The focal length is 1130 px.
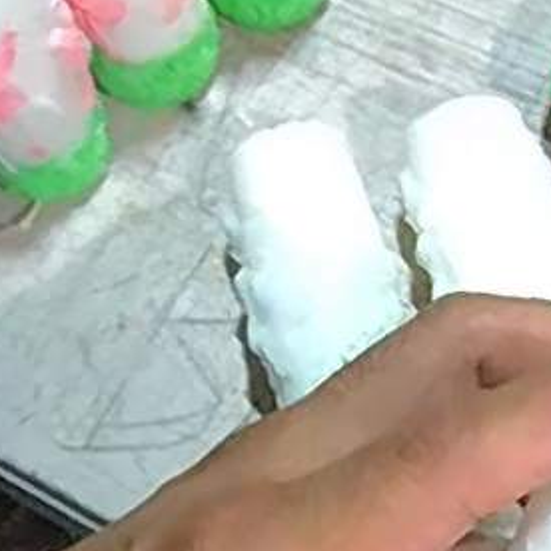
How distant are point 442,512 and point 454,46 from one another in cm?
22.0

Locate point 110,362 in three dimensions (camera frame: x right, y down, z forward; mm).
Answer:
(-48, 25, 340)

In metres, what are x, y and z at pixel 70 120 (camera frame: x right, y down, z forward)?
(-0.059, -0.045, 0.329)

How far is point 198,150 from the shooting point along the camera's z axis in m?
0.362

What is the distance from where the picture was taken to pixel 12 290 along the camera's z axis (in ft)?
1.151

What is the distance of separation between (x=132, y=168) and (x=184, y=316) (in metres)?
0.053

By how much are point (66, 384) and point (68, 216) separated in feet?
0.175

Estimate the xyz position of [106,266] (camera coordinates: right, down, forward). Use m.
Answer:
(-0.051, -0.003, 0.350)

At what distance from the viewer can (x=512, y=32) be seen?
37.1 centimetres

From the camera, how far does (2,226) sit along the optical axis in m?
0.357

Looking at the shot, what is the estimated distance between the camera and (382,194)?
354mm

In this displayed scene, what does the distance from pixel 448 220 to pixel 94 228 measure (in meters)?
0.111

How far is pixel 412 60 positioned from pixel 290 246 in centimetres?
9.6

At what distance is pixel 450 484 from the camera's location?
0.185 meters

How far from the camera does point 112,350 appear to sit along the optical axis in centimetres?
34.1

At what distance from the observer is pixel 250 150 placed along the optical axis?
1.055ft

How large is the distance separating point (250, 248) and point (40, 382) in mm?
76

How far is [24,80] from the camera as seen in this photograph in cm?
30.3
